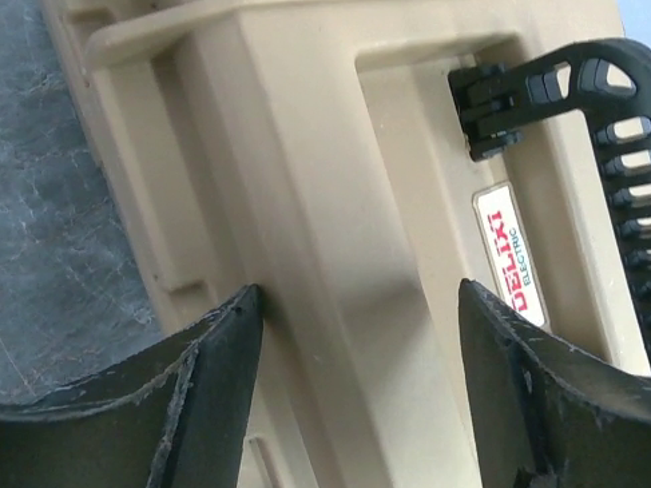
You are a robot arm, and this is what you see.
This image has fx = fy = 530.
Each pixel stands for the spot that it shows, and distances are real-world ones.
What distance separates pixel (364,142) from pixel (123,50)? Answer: About 6.6 centimetres.
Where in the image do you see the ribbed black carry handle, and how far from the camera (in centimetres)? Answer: (626,199), 15.7 centimetres
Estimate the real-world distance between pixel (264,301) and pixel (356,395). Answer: About 3.6 centimetres.
